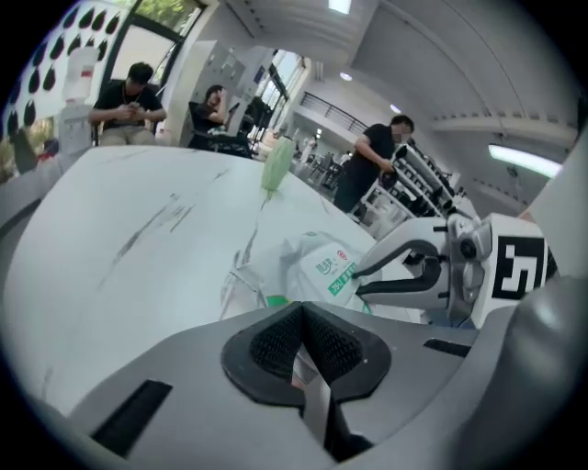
Estimate how far the spot at (248, 168) lies from the spot at (356, 109) in the physical scene. 635.5 centimeters
Guess how far the spot at (248, 168) is from the lens. 39.4 centimeters
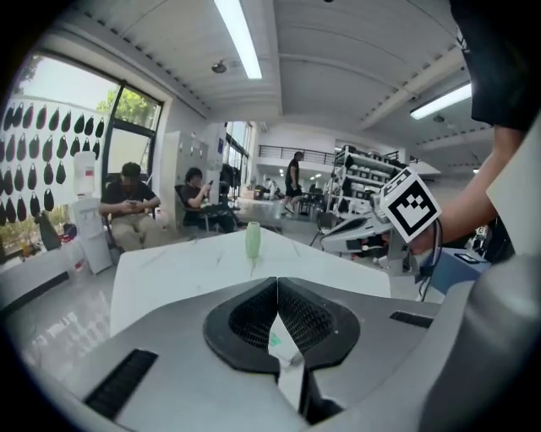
Estimate how far the spot at (388, 159) lies from the vase at (252, 240) in the physical scene. 338.3 centimeters
Guess how far the vase at (252, 240) is from the lens. 42.6 centimeters
